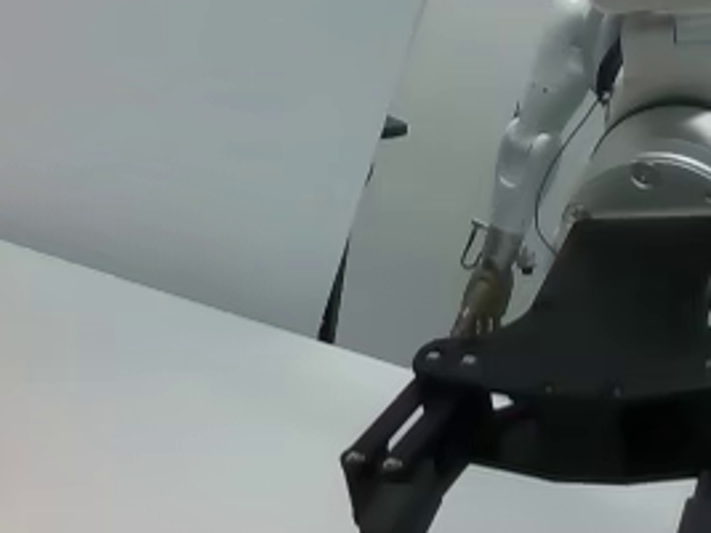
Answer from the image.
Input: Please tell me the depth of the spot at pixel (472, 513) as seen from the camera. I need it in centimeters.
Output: It's about 68.1 cm away.
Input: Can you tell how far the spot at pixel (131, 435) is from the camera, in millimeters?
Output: That's 646 mm.
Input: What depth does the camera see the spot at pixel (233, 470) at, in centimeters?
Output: Depth: 64.6 cm.
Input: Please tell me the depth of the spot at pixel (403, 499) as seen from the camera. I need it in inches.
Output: I'd say 17.5 in.
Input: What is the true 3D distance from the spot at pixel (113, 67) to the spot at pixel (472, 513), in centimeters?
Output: I get 31.1 cm.
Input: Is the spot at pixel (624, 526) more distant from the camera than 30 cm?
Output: Yes
